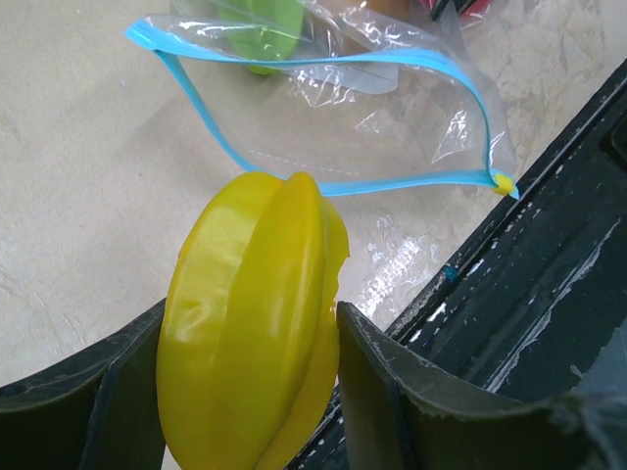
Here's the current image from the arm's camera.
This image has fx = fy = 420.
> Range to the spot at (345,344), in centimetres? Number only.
11.8
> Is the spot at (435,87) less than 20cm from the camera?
No.
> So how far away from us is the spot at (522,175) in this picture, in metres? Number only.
0.341
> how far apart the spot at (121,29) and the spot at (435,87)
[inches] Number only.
9.1
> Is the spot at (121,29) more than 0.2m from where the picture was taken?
Yes.
